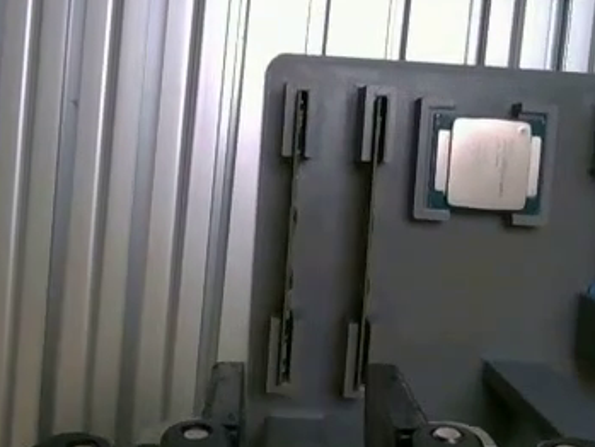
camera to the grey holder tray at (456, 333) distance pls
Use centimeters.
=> 34.0 cm
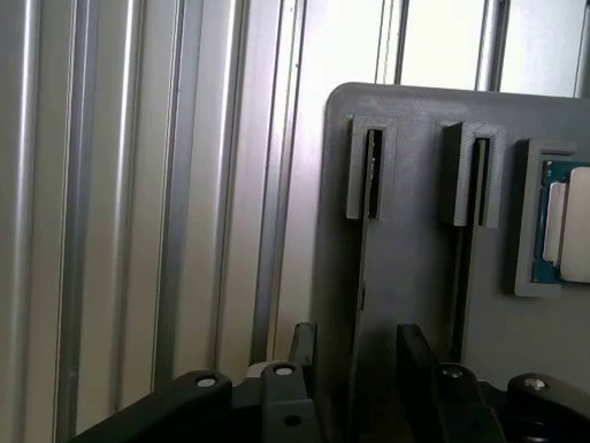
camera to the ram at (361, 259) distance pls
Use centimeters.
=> 15.5 cm
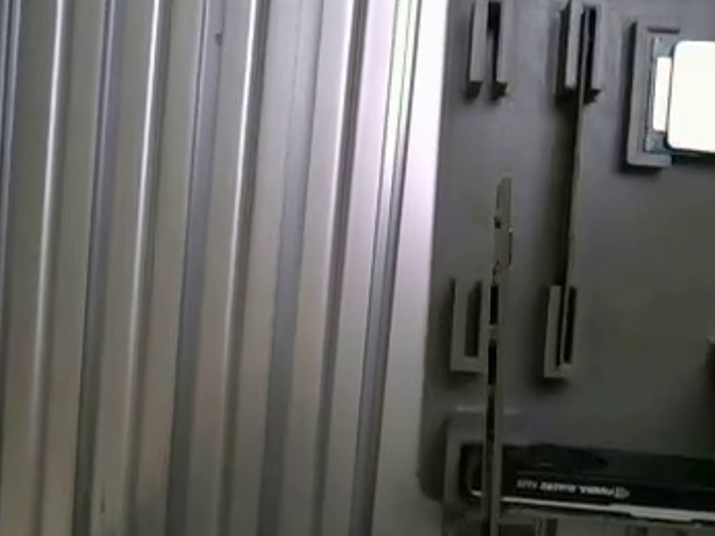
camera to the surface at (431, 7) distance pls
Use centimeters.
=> 33.6 cm
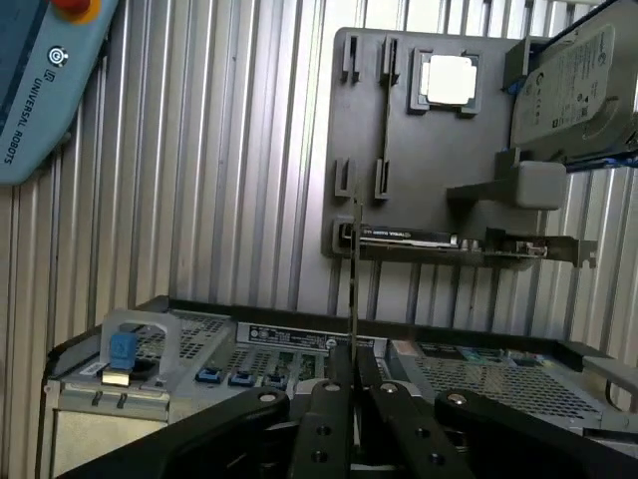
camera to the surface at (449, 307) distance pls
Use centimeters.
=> 39.1 cm
